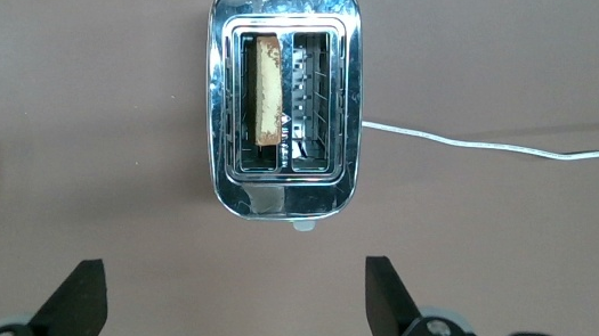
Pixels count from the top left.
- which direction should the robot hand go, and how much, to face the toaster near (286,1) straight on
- right 3.3 centimetres, up 12.8 centimetres
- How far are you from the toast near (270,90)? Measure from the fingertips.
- about 27.0 centimetres
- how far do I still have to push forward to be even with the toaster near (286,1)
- about 27.5 centimetres
